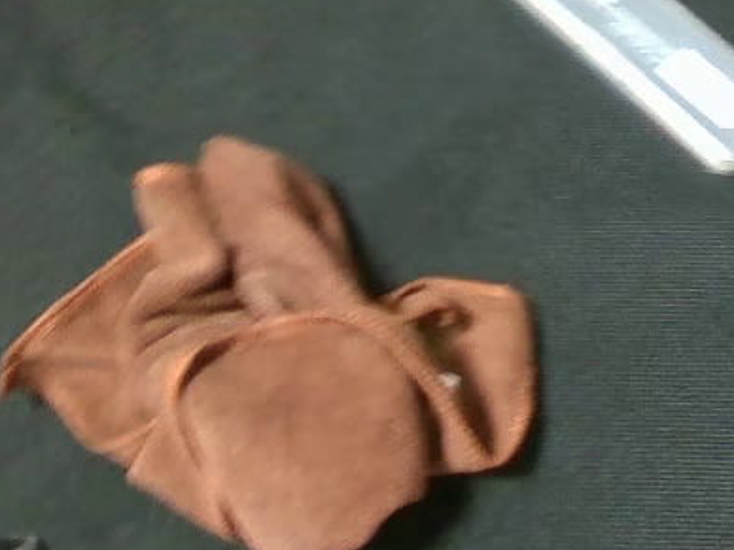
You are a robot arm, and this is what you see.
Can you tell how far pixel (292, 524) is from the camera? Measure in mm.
354mm
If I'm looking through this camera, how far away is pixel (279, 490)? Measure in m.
0.357m
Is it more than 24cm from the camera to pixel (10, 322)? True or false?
True
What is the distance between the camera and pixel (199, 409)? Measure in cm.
36.6cm
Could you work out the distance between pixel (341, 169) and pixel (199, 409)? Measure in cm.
12.3cm
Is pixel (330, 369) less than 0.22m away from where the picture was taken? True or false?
False
